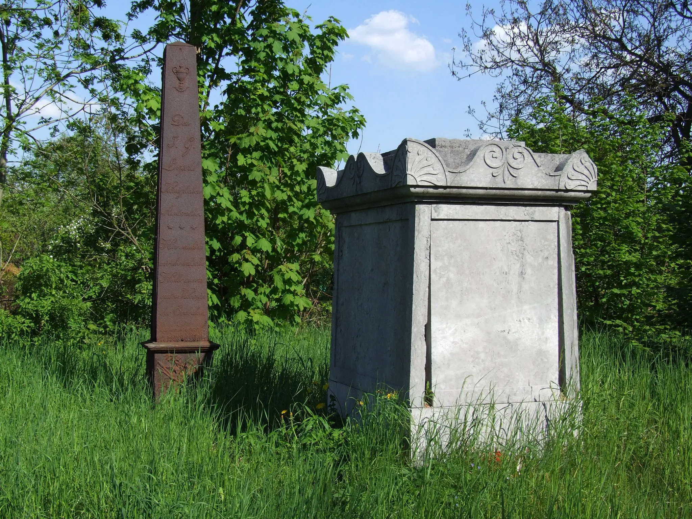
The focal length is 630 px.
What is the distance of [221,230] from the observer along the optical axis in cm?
703

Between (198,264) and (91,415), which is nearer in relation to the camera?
(91,415)

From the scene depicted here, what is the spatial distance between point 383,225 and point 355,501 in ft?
4.44

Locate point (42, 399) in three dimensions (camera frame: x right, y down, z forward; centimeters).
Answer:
(-172, 79, 355)

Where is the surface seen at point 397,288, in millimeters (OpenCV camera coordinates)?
(240, 134, 2916)

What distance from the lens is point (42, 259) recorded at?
6551mm

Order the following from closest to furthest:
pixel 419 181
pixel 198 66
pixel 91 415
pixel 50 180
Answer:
pixel 419 181 → pixel 91 415 → pixel 198 66 → pixel 50 180

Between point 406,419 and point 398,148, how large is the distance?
1185 millimetres

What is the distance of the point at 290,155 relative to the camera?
23.3ft

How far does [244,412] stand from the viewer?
3.47 meters

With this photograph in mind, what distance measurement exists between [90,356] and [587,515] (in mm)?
4302

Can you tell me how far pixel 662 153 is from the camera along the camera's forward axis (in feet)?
39.3

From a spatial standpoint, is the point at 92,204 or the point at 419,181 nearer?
the point at 419,181

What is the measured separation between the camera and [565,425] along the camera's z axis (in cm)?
288

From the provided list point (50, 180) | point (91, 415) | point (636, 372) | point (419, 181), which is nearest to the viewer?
point (419, 181)

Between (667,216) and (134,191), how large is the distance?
5.69 meters

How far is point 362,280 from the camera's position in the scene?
3285mm

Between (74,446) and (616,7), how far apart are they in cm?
1196

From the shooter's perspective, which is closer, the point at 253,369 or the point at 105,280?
the point at 253,369

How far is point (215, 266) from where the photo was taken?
723cm

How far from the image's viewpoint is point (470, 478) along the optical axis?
2395 mm

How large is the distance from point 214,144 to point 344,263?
390 centimetres

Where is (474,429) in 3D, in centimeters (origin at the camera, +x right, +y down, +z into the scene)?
(55, 73, 271)
